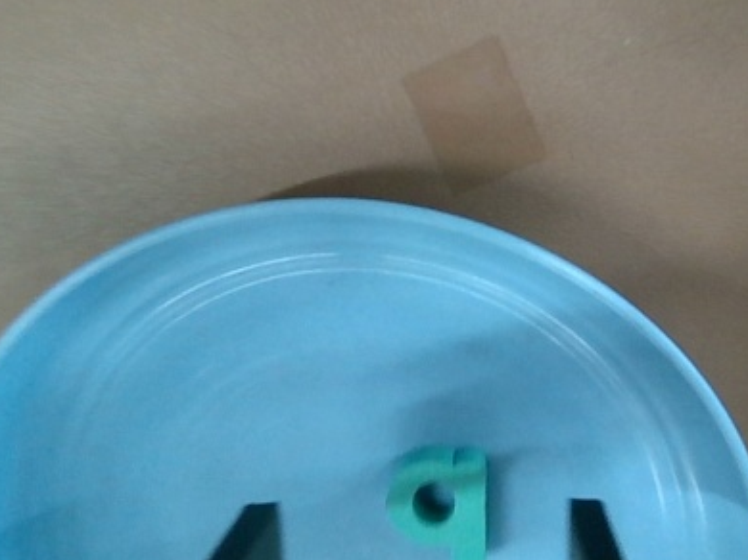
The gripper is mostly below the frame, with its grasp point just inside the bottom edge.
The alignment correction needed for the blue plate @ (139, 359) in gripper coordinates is 7 cm to the left and 4 cm up.
